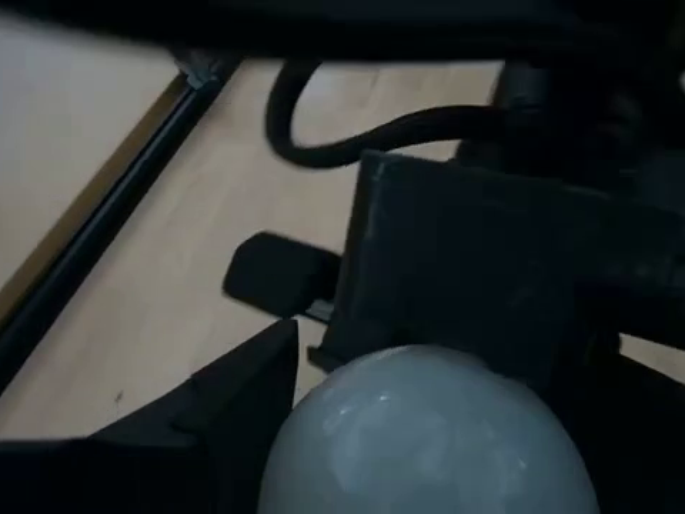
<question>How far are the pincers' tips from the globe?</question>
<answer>About 4.4cm</answer>
